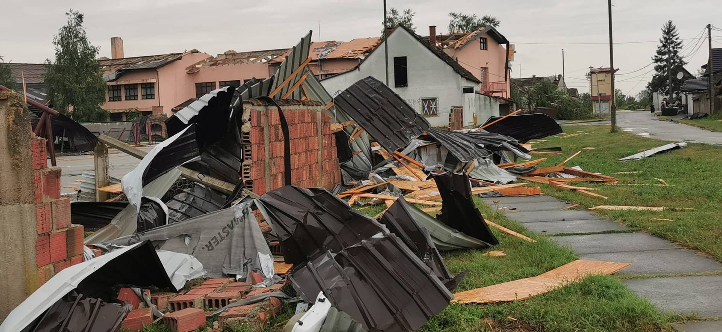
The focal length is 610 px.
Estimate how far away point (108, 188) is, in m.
8.320
